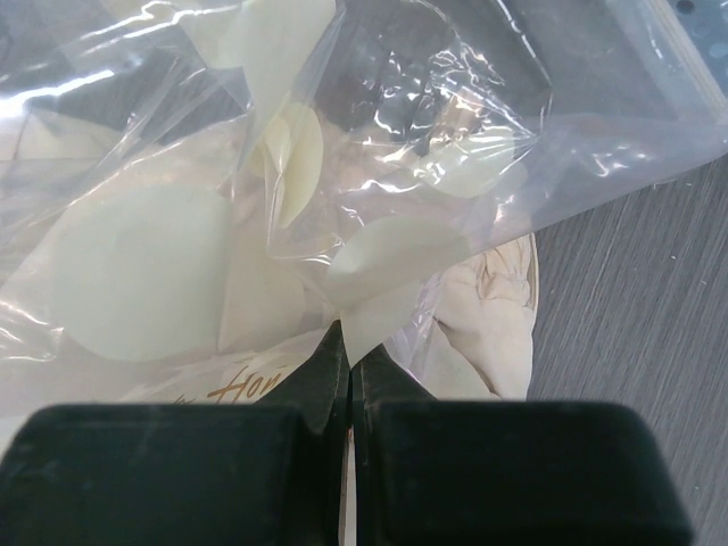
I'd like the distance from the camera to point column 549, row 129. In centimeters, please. 22.5 cm
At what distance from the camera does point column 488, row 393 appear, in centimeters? 17.4 cm
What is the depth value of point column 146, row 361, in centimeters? 15.1 cm
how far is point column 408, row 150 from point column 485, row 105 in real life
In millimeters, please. 52 mm
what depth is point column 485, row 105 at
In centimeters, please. 21.2 cm
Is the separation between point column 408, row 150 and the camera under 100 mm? No
